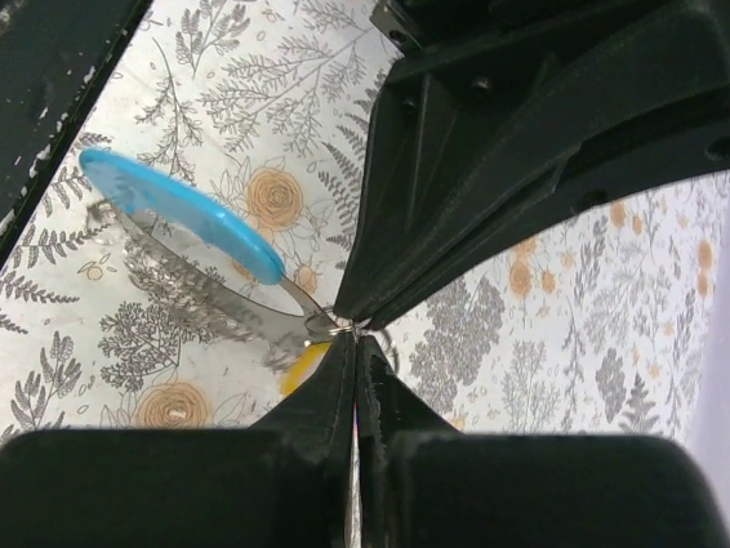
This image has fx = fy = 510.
How far is the point at column 633, row 31 from me, looking through this camera? I need it in millimetres. Return JSON. Answer: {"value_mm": 100}
Depth to the point at column 599, row 343, please. I need it in millimetres. Return JSON. Answer: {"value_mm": 509}
Of the two, the point at column 18, row 132 and the point at column 218, row 137, which is closest to the camera? Return JSON. Answer: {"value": "point at column 18, row 132"}
Give me the direct distance from the point at column 713, row 40 to the point at column 218, row 137. I need it in millimetres. Return JSON. Answer: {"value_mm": 265}
What's the spatial distance between the point at column 18, row 132 and the point at column 352, row 3? I need it in millimetres. Return JSON. Answer: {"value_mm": 239}
